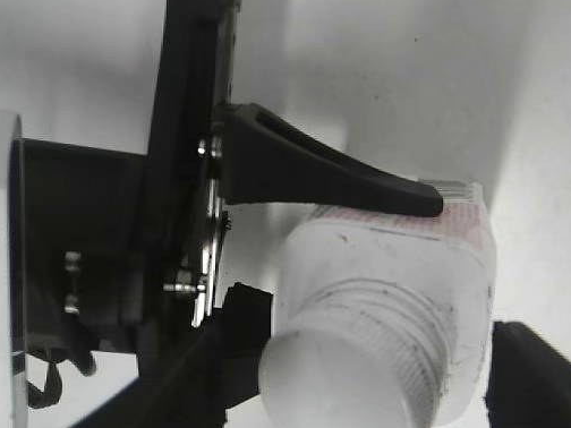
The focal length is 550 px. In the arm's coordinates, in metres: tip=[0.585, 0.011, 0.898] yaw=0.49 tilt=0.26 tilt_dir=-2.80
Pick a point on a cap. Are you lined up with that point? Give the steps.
Cap: pixel (350, 399)
Going straight down, the gripper lands at: (357, 363)
Error right in the image ≈ 0.000 m
Error up in the image ≈ -0.004 m
Image right, in the arm's axes = (cos(yaw), sin(yaw)) = (cos(0.49), sin(0.49)) = (0.882, 0.471)
Image up, in the arm's axes = (-sin(yaw), cos(yaw)) = (-0.471, 0.882)
Move = error right · image right + error up · image up = 0.000 · (0.882, 0.471) + (-0.004) · (-0.471, 0.882) = (0.002, -0.004) m
Goal = tip + move = (0.585, 0.011) + (0.002, -0.004) = (0.587, 0.007) m
Distance to move = √(0.002² + (-0.004)²) = 0.004 m
Lined up (within 0.02 m)? 0.004 < 0.02, so yes
